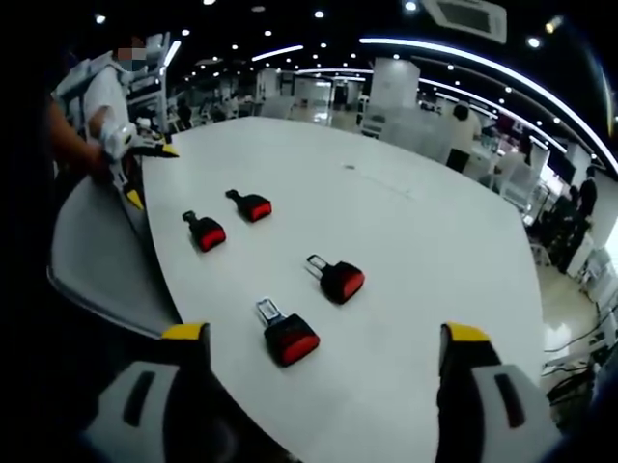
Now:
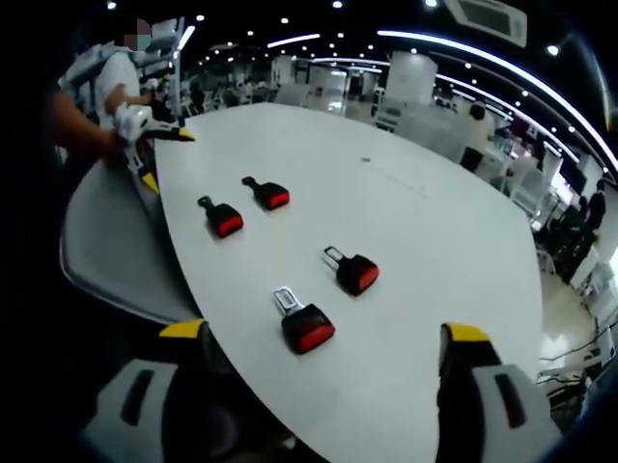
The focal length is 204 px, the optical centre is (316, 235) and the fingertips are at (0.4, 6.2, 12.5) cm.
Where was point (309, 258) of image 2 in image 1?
[292, 267]
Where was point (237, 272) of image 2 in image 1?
[220, 284]
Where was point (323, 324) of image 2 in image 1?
[306, 335]
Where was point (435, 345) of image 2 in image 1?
[433, 346]
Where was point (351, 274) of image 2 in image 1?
[336, 282]
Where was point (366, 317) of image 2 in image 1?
[353, 325]
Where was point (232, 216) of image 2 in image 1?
[215, 229]
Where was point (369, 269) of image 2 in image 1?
[354, 276]
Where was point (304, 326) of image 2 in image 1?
[288, 337]
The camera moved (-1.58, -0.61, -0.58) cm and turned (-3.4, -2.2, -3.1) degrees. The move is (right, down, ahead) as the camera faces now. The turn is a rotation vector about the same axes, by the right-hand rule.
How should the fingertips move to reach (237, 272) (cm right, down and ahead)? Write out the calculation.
In image 1: (220, 284)
Lens distortion: small
Corrected for the turn = (220, 284) rotated by (3.4, 2.2, 3.1) degrees = (228, 266)
Disparity in x = 228 - 237 = -9 px, too small to triangulate
Depth by eye ≈ 28.3 cm
Right of the camera ≈ -11.7 cm
Down from the camera ≈ 5.6 cm
From the fingertips = (right, down, depth) - fingertips = (-11.7, 5.6, 28.3) - (0.4, 6.2, 12.5) = (-12.1, -0.6, 15.8) cm
Is that point where the fingertips would close? no
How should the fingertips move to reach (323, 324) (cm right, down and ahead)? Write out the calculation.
In image 1: (306, 335)
Lens distortion: too large to triangulate
Depth by eye ≈ 21.6 cm
Right of the camera ≈ 0.8 cm
Down from the camera ≈ 10.2 cm
From the fingertips = (right, down, depth) - fingertips = (0.8, 10.2, 21.6) - (0.4, 6.2, 12.5) = (0.4, 4.0, 9.1) cm
Is that point where the fingertips would close? no
